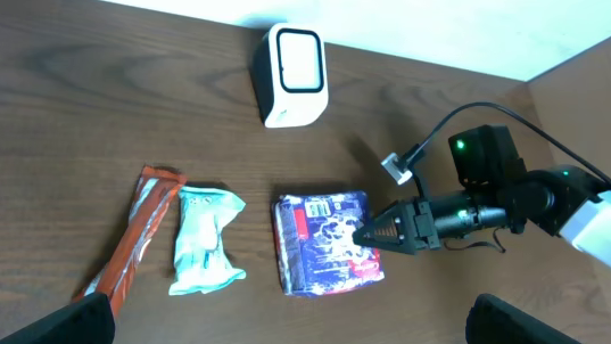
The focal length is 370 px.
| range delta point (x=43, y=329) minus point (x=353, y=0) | -49.8 centimetres |
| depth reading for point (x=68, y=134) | 39.3 centimetres |
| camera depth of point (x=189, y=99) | 48.2 centimetres |
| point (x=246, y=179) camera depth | 49.0 centimetres |
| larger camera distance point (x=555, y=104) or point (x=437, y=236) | point (x=555, y=104) |
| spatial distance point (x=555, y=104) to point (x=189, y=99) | 91.7 centimetres |
